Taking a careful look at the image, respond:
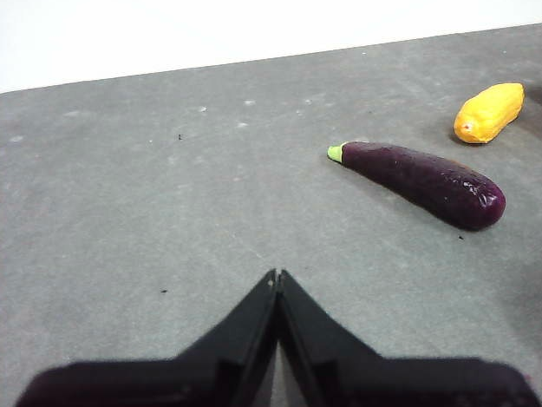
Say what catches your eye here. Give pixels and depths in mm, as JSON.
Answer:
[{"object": "dark purple eggplant", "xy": [423, 181], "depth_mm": 309}]

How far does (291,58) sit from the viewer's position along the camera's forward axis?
682 millimetres

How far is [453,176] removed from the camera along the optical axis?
29.4cm

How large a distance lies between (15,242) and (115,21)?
0.445 meters

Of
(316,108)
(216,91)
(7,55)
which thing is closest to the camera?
(316,108)

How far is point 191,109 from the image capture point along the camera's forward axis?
0.531 m

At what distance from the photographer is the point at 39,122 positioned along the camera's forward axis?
536mm

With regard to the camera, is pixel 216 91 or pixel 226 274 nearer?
pixel 226 274

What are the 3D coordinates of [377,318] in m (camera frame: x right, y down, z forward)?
(0.065, 0.070, 0.238)

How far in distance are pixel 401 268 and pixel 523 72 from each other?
443 millimetres

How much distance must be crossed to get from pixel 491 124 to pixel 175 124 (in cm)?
35.4

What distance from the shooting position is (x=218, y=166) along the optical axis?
0.404 metres

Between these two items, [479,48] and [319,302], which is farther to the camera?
[479,48]

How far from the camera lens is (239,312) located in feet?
0.322

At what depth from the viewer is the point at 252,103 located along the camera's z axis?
1.753 feet

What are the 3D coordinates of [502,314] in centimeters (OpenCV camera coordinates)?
(13.8, 6.6, 23.3)

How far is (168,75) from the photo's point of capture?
25.93 inches

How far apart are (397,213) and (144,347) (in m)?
0.212
